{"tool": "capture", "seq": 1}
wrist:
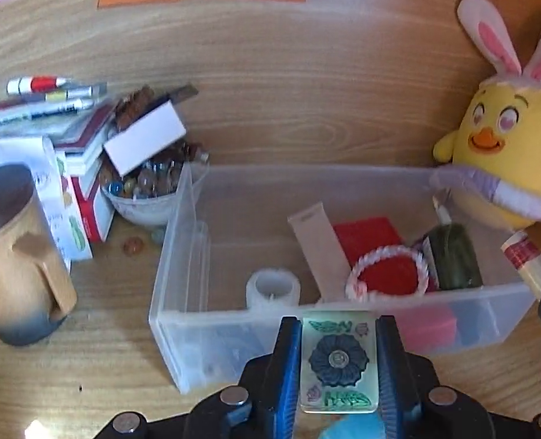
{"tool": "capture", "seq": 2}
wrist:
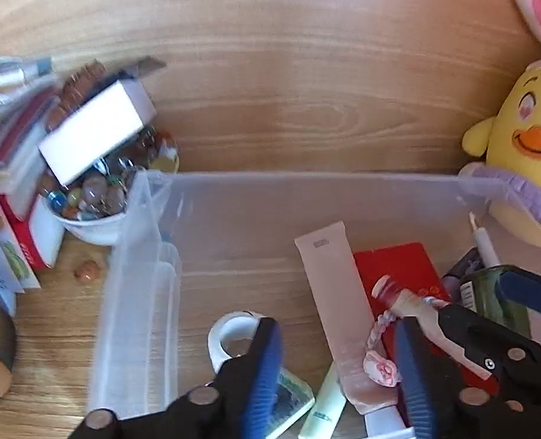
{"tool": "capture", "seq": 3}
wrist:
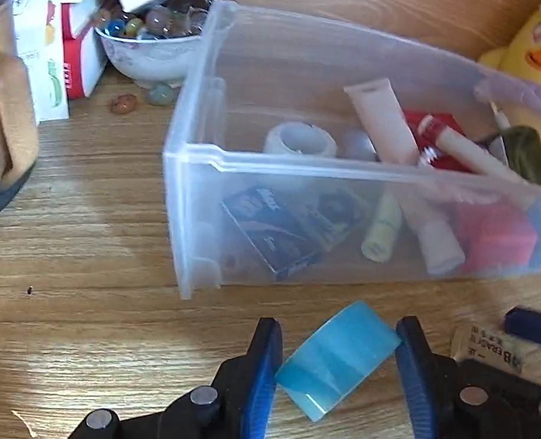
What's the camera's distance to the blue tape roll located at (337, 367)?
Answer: By my estimate, the blue tape roll located at (337, 367) is 9.1 cm from the camera.
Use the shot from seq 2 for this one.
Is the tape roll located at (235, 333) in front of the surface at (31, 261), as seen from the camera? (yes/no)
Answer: Yes
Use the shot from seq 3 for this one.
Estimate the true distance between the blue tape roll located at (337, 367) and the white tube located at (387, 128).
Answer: A straight line from the blue tape roll located at (337, 367) to the white tube located at (387, 128) would be 16.9 cm long.
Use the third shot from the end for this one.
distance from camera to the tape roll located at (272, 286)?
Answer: From the lens, the tape roll located at (272, 286) is about 26.2 cm away.
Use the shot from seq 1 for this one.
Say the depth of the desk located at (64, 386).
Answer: The desk located at (64, 386) has a depth from the camera of 20.8 cm.
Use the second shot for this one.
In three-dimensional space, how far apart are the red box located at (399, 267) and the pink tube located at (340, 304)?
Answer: Between the red box located at (399, 267) and the pink tube located at (340, 304), the distance is 5.4 cm.
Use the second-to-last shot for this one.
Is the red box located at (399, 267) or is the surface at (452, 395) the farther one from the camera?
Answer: Of the red box located at (399, 267) and the surface at (452, 395), the one sitting further away is the red box located at (399, 267).
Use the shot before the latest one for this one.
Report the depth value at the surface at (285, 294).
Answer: The surface at (285, 294) lies at roughly 24.1 cm from the camera.
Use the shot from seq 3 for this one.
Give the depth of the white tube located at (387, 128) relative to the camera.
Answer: The depth of the white tube located at (387, 128) is 21.6 cm.
